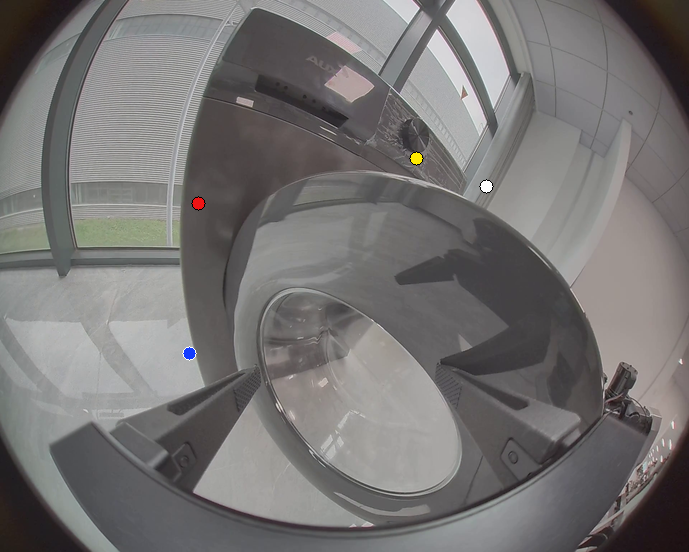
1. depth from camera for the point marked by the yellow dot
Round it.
11 in
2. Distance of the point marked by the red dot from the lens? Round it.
7 in
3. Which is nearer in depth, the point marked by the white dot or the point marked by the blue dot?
The point marked by the blue dot
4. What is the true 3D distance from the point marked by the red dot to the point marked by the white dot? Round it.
93 in
